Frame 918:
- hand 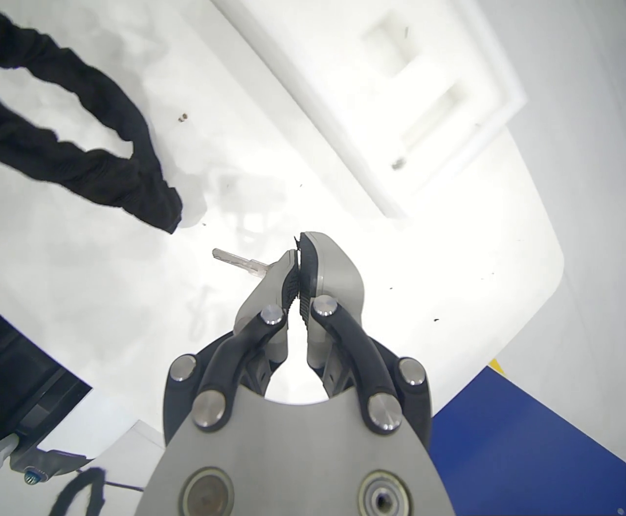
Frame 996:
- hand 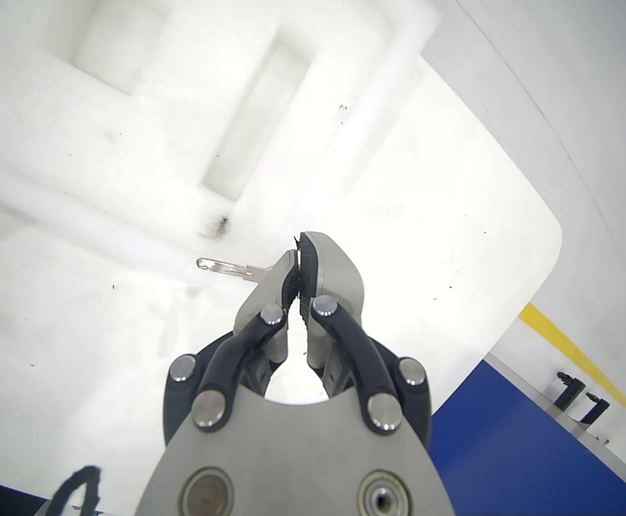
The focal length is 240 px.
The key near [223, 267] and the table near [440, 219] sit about 7.6 inches from each other.
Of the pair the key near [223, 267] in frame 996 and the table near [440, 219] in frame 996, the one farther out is the table.
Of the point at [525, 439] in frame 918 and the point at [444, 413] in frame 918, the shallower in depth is the point at [525, 439] in frame 918.
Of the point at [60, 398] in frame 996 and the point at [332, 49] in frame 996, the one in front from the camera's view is the point at [332, 49] in frame 996.
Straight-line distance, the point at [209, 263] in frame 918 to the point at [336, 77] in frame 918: 9.1 inches.
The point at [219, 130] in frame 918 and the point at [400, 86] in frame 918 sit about 7.5 inches from each other.
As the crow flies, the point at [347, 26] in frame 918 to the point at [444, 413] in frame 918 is 22.5 inches.
